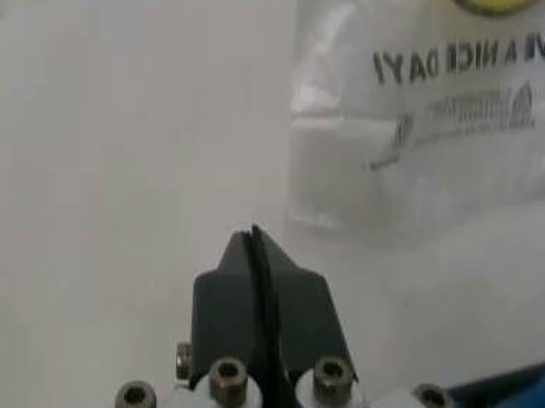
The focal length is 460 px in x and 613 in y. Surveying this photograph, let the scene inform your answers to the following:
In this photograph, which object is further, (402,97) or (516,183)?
(516,183)

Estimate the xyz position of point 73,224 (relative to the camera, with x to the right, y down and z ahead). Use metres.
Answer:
(-0.145, 0.011, 0.322)

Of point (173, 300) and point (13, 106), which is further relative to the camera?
point (173, 300)

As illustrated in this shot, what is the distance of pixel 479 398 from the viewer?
50.1cm

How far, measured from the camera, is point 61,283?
330 millimetres

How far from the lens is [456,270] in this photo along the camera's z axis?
0.448 metres

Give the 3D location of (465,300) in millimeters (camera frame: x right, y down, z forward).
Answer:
(183, 70, 463)

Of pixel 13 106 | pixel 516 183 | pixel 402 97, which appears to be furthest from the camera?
pixel 516 183

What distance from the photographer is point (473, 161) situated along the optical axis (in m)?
0.414

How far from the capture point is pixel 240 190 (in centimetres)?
35.6

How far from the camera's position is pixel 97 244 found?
1.087 ft

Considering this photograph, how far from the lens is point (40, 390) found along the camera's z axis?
1.143 ft

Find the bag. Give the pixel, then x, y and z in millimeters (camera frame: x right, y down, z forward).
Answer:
[454, 102], at (138, -58, 381)

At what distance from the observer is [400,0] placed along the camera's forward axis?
1.087 feet

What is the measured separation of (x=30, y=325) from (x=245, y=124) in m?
0.203

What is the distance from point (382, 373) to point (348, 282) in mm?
95

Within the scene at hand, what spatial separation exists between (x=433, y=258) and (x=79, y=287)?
1.011 ft

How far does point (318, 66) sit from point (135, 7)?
13.1cm
